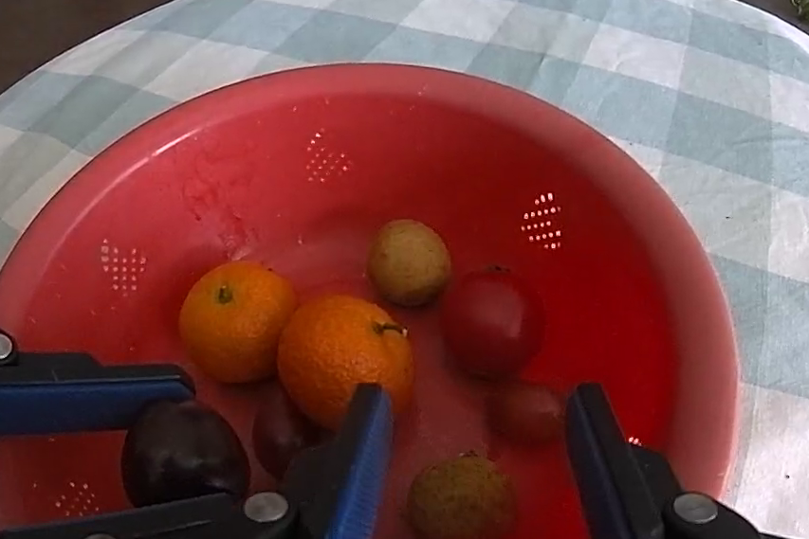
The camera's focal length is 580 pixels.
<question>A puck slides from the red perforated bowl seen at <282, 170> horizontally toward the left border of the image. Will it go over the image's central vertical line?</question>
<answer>no</answer>
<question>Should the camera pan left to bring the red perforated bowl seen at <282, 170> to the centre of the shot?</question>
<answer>yes</answer>
